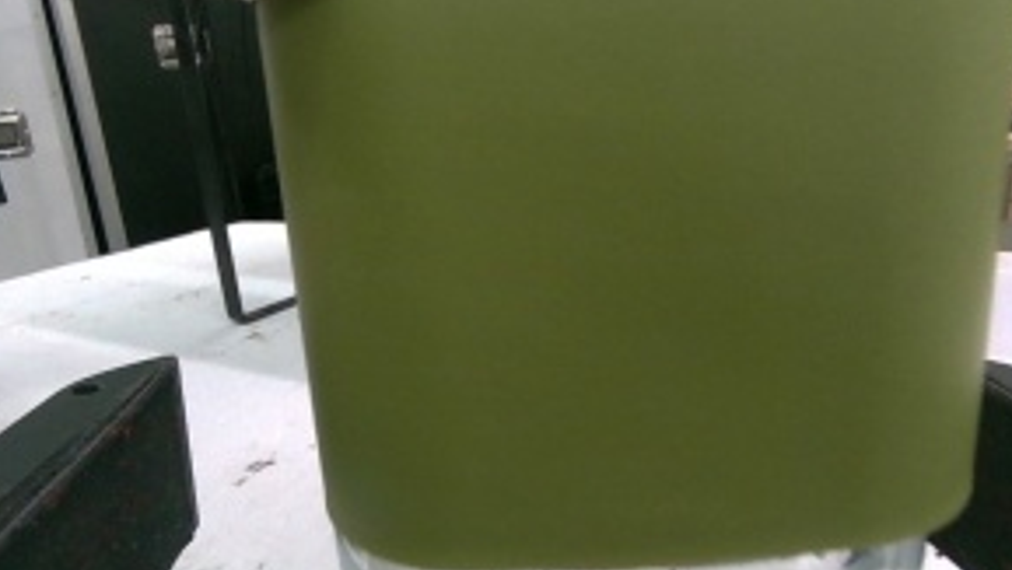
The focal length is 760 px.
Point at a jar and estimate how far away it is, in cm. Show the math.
Position in the image: (639, 319)
Edges: (306, 339), (985, 339)
Size in pixels = 985 − 306 = 679 px
Real size ≈ 5.3 cm
Depth = focal length × real size ÷ size in pixels = 760 × 5.3 ÷ 679 = 5.9 cm
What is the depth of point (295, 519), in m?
0.212
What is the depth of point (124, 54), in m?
1.863
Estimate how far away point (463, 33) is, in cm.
4.9
